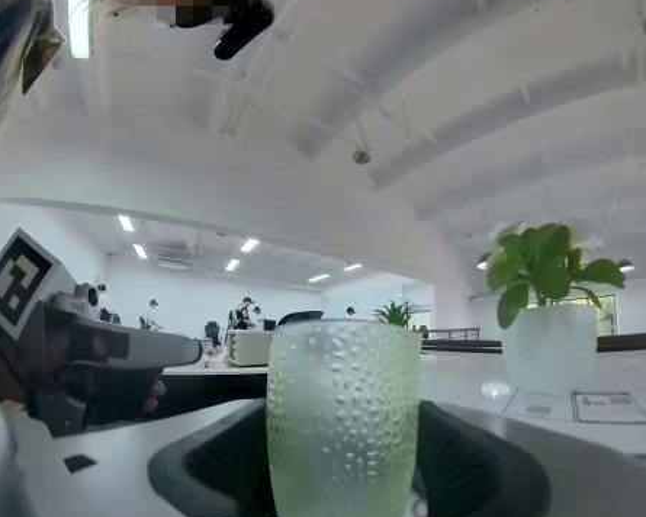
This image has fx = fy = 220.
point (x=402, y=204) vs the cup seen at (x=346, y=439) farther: point (x=402, y=204)
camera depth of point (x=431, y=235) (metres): 4.8
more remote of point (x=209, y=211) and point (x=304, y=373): point (x=209, y=211)
